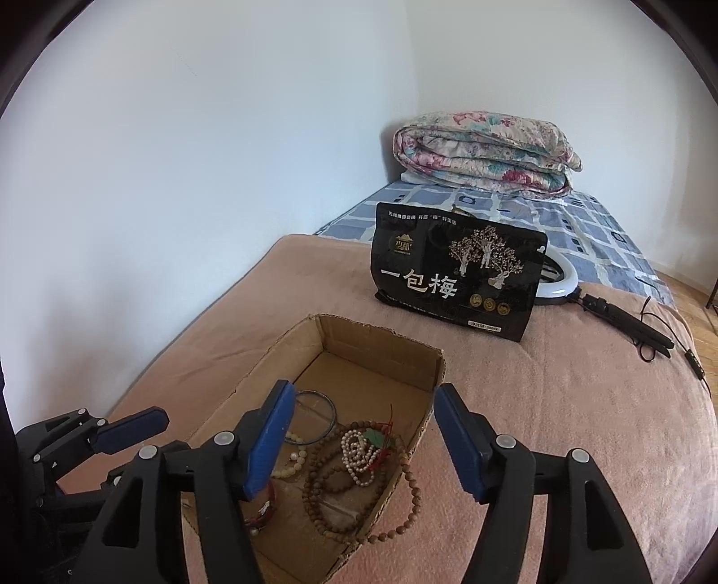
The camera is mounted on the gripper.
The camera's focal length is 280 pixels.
**What is the distance between the point at (252, 536) and the point at (123, 285), measured point to point (centimeters)? Format: JSON**
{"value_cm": 39.5}

**distance from camera to the point at (123, 285) (centimeters)? Format: JSON**
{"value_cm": 31.8}

**How far apart are the point at (290, 184) and the point at (198, 237) in real space, point to point (centimeters)? Format: JSON**
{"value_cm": 27.8}

**Let me know the depth of the point at (510, 244). I need it in centimeters. Format: JSON**
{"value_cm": 29.4}

**Work out how far the point at (216, 121) is from the camera's viewpoint. I need it in centimeters. Format: JSON**
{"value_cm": 37.3}

**Estimate depth: the point at (290, 184). I need it in centimeters. Format: JSON**
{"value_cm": 60.8}

**camera to the point at (252, 536) distance pls
I need it in centimeters. Format: JSON**
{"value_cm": 18.1}

